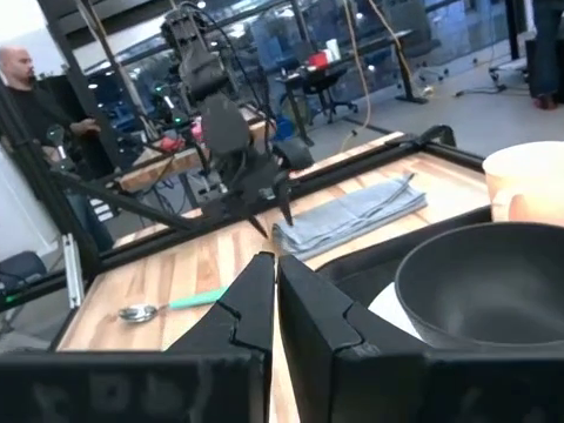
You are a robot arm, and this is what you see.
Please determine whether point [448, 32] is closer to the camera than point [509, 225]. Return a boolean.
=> false
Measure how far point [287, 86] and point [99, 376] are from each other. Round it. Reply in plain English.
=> Around 4.5m, point to point.
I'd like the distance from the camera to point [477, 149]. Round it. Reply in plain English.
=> That's 2.9m.
